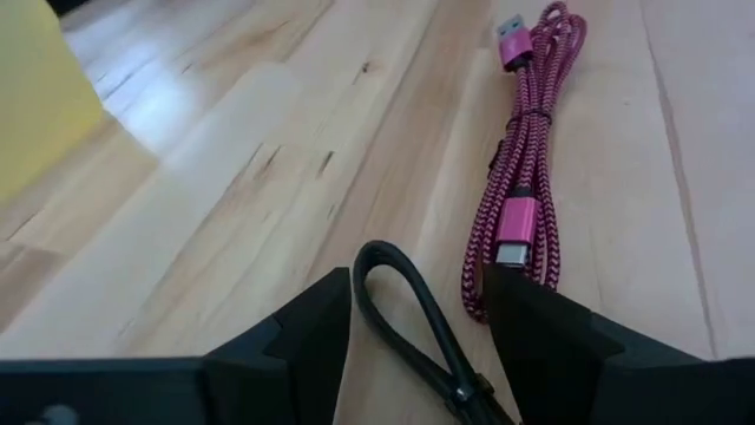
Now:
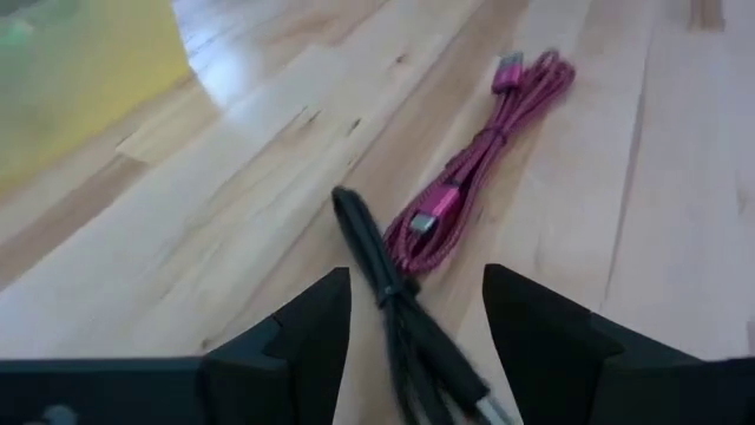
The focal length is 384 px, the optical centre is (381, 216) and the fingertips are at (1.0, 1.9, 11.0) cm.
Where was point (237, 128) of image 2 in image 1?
[180, 180]
